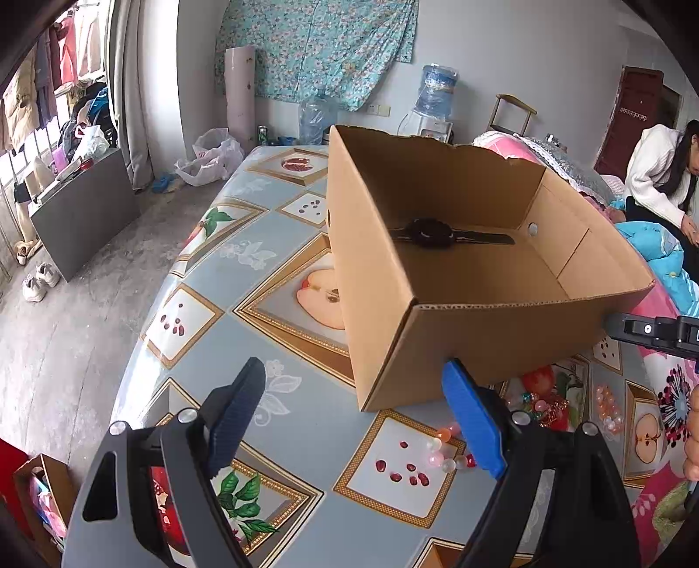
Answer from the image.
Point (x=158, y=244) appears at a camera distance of 0.906m.
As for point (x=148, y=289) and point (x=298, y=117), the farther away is point (x=298, y=117).
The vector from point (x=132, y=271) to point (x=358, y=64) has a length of 1.779m.
